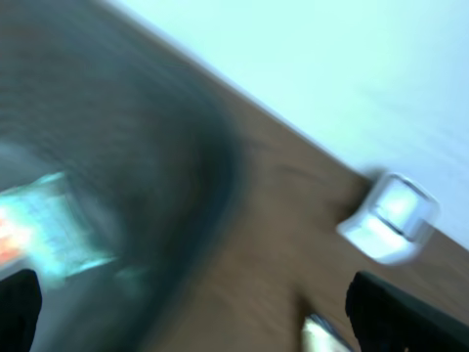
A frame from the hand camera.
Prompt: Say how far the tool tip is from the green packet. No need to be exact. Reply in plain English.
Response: The green packet lies roughly 0.34m from the fingertips.

